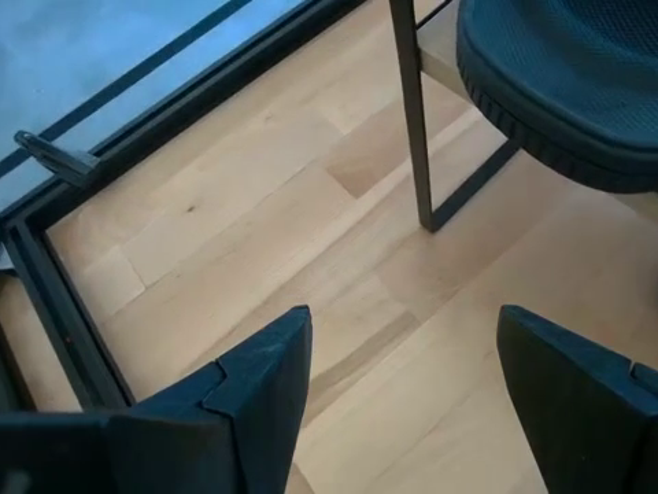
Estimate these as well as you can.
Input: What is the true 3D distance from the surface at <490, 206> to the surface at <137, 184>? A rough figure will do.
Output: 26 cm.
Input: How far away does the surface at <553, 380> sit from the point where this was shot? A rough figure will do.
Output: 7 cm.
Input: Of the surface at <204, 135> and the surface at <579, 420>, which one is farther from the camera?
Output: The surface at <204, 135>.
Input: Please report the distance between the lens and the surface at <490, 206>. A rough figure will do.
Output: 28 cm.
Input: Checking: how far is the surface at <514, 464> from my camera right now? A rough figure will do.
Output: 22 cm.
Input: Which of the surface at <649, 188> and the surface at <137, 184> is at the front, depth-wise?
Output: The surface at <649, 188>.
